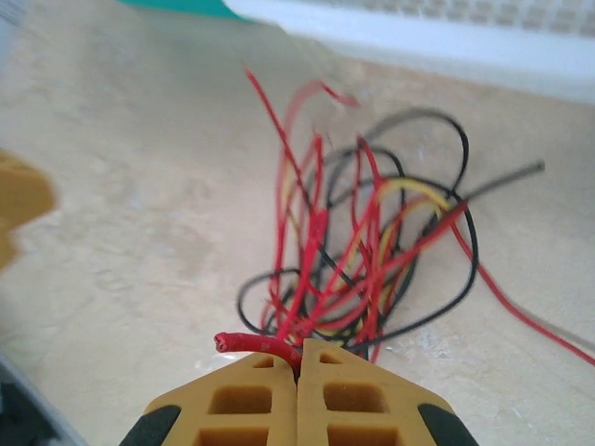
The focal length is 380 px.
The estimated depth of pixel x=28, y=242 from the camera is 0.418 metres.
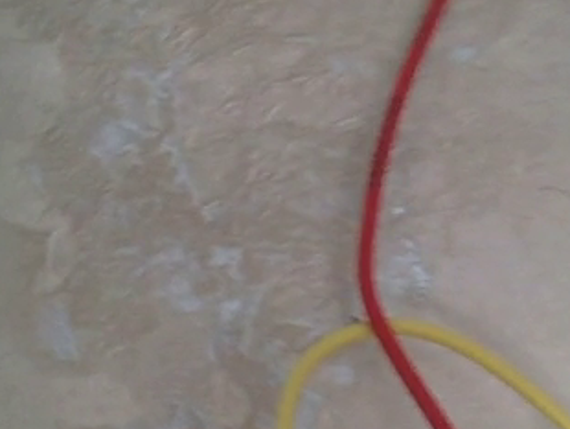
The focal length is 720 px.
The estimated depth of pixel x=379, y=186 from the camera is 0.143 metres.
